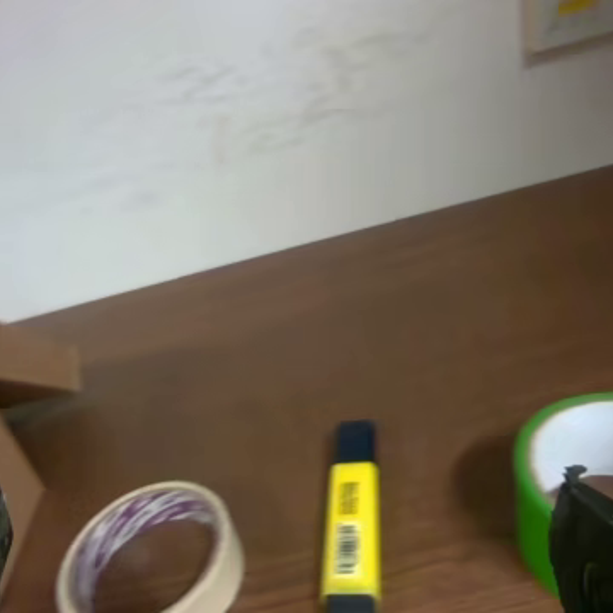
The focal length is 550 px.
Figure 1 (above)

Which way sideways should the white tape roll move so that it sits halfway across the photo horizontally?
Right
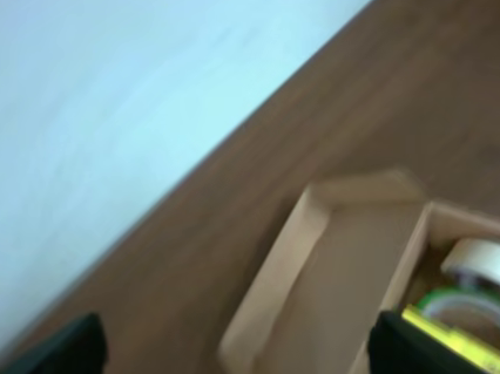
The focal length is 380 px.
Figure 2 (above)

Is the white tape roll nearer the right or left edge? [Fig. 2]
Right
